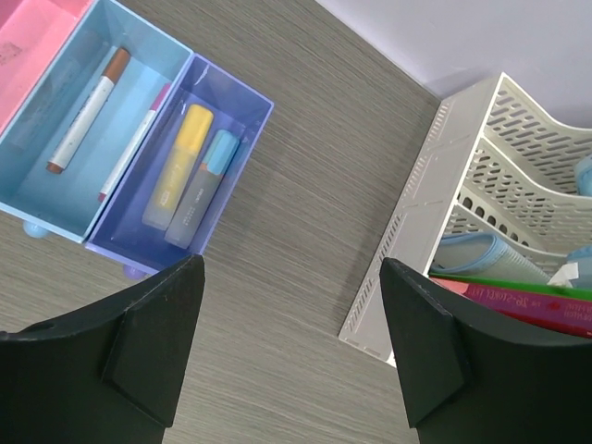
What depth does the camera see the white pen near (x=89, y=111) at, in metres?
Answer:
0.305
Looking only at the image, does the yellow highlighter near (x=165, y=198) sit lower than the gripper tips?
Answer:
no
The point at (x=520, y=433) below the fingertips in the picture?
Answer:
yes
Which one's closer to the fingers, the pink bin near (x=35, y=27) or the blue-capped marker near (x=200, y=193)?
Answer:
blue-capped marker
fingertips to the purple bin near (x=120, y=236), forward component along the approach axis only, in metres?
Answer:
0.108
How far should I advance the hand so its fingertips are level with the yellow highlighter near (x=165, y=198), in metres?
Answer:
0.137
